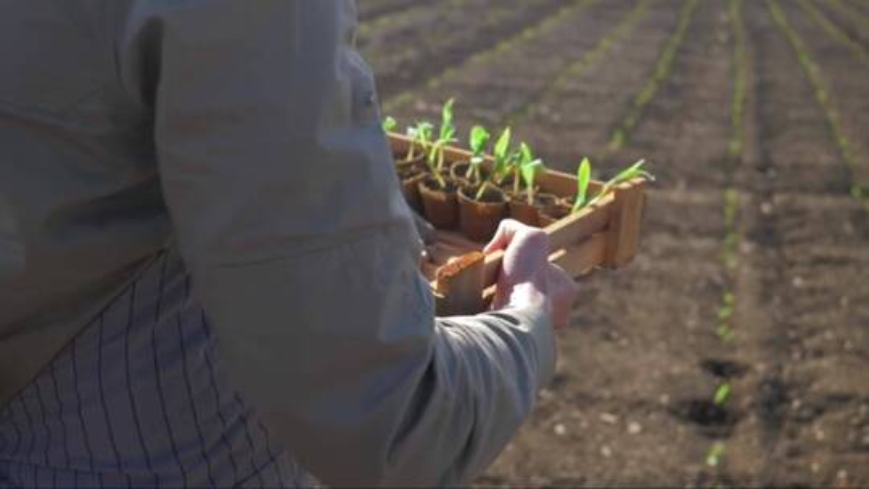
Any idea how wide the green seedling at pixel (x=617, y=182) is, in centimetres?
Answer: 3.5 cm
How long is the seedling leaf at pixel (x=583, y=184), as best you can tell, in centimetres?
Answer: 5.4 cm
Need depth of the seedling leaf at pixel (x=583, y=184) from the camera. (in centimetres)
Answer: 175.5 cm
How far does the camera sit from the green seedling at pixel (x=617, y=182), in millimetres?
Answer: 1767 mm
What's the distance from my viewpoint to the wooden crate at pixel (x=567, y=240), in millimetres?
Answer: 1655 mm
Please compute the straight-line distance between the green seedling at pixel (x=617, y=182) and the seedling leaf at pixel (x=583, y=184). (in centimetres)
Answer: 3.7 cm
